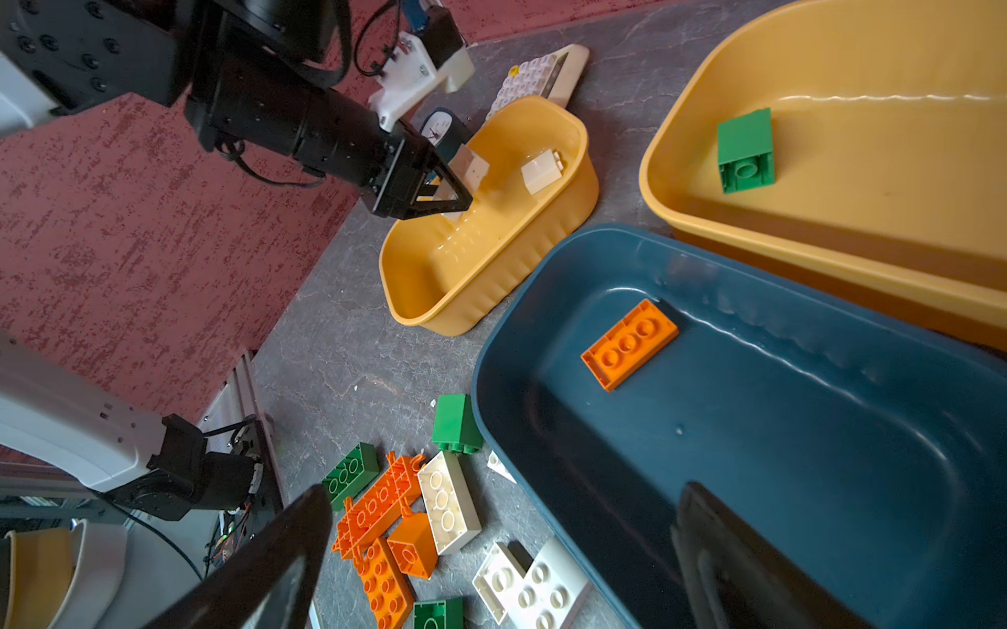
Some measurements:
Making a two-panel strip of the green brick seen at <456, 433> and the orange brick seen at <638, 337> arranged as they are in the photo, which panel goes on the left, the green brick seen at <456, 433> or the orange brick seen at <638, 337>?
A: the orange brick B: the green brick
B
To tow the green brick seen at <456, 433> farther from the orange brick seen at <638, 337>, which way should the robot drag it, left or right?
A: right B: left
B
